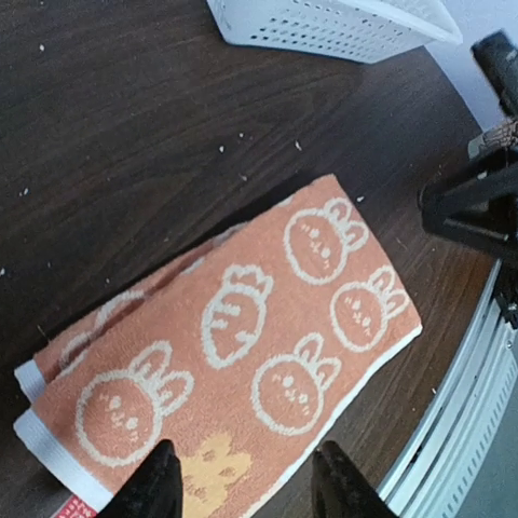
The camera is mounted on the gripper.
**Question:** Would panning the wrist camera slightly right bring the basket at <365, 31> nearer the image centre?
A: no B: yes
**Answer:** B

**Question:** Compared with panning left, does panning the camera right carry more or less chance of the basket at <365, 31> blocking the middle of the view?
A: more B: less
**Answer:** A

